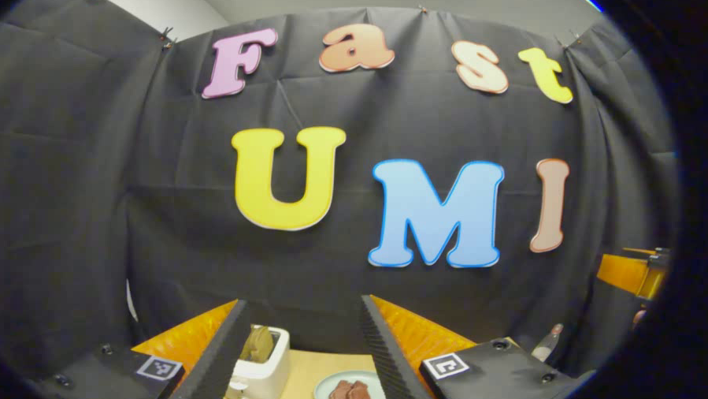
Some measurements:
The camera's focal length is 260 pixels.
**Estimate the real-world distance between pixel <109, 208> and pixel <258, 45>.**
917mm

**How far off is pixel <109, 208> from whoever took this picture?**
585mm

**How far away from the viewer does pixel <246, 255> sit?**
686mm

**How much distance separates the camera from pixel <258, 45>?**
740mm

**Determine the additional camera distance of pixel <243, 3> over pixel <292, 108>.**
817mm

